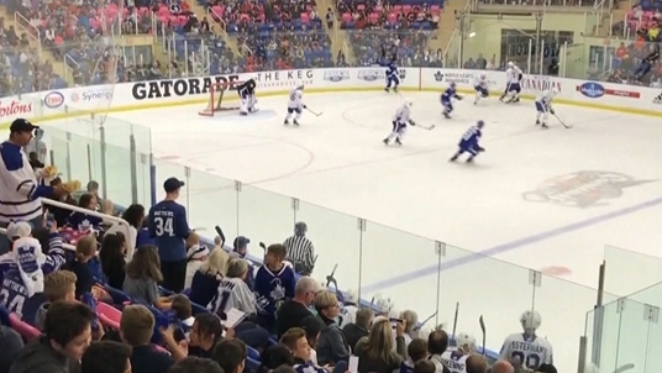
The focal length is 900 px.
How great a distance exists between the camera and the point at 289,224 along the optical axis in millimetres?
8557

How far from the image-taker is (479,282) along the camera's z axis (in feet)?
22.5

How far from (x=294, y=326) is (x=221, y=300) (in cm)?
78

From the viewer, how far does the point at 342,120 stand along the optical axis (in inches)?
777

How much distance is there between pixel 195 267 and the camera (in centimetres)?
745

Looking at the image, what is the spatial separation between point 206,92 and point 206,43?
1.38 meters

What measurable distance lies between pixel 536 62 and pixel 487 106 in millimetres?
3122

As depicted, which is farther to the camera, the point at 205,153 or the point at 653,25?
the point at 653,25

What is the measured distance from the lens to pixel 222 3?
26576 millimetres

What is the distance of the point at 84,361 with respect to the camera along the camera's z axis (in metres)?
2.97

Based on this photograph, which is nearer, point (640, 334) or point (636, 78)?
point (640, 334)

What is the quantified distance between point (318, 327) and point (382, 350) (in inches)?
17.5

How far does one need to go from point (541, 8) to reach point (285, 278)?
2233cm

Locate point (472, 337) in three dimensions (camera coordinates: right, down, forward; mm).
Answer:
(1057, 1131, 6707)

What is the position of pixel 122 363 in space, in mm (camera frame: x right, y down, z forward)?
(-679, 578, 2958)

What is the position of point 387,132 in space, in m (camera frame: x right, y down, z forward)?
(1.13, -1.08, 18.17)

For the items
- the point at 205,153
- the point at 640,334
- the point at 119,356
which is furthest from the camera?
the point at 205,153

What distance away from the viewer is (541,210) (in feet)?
39.5

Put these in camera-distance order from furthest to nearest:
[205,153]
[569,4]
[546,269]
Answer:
[569,4], [205,153], [546,269]

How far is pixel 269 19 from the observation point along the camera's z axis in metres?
26.8

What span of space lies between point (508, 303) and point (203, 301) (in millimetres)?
2235

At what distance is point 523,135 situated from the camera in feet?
59.0

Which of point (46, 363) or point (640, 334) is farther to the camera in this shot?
point (640, 334)
